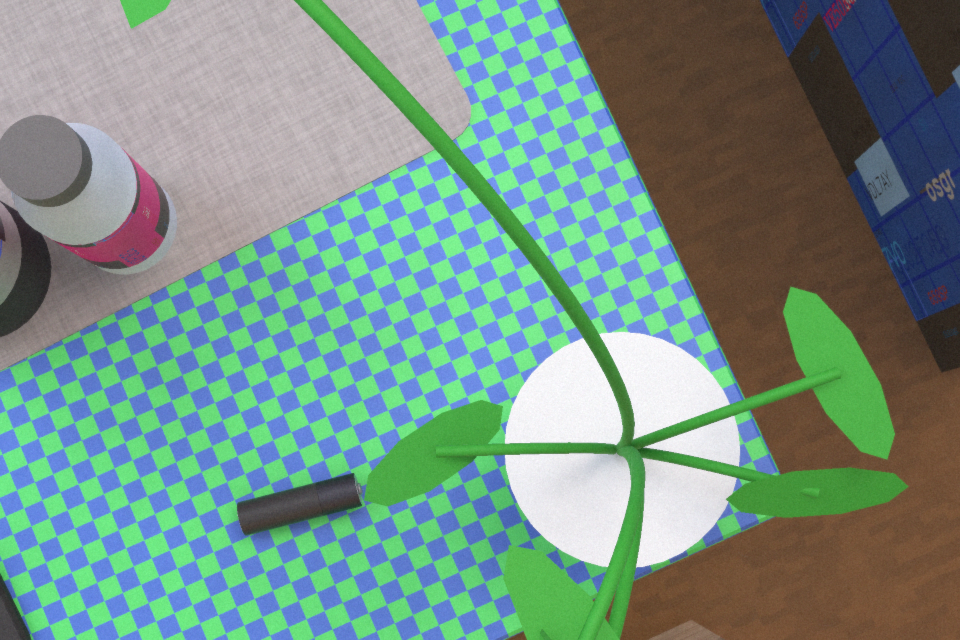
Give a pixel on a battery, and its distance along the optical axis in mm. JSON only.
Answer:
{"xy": [299, 504], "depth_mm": 590}

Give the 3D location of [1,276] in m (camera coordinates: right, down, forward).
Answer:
(-0.186, -0.017, 0.558)

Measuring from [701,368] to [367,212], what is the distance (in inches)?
6.67

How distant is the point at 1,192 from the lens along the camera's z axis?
2.032ft

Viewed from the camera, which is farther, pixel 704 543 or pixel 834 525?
pixel 834 525

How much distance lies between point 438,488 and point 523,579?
250 mm

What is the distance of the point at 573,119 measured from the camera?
2.047 ft

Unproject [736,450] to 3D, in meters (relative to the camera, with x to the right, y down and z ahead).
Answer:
(0.094, 0.048, 0.528)

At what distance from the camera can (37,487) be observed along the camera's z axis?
23.83 inches

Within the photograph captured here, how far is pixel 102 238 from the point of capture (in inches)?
21.38

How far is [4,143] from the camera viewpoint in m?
0.498

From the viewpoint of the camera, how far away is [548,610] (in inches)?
14.01

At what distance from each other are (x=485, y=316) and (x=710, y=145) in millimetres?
812

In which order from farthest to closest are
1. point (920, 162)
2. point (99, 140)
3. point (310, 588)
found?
point (920, 162)
point (310, 588)
point (99, 140)

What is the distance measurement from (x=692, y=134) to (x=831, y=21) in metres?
0.189

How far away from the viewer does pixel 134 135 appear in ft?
2.042

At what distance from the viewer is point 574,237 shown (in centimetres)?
61.8

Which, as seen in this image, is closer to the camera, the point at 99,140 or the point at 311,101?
the point at 99,140
